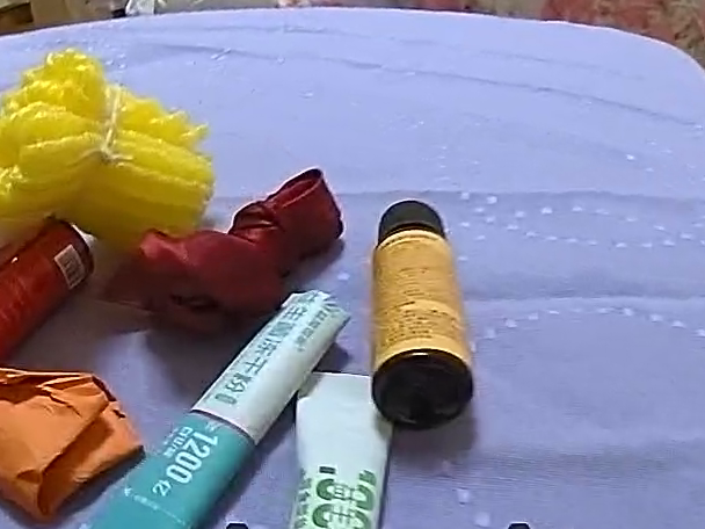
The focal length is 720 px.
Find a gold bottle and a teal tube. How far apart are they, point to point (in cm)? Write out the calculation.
Gold bottle: at (419, 314), depth ≈ 16.4 cm
Teal tube: at (205, 443), depth ≈ 15.5 cm
Offset in the image plane ≈ 5.6 cm
Depth offset = 16.4 - 15.5 = 0.9 cm
Distance = √(offset in the image plane² + depth offset²) = √(5.6² + 0.9²) = 5.7 cm
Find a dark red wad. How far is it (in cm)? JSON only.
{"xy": [239, 259], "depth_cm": 17.5}
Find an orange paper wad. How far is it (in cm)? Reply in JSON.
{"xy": [35, 437], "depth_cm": 15.0}
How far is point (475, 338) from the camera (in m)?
0.19
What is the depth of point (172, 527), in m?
0.14
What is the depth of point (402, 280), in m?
0.17
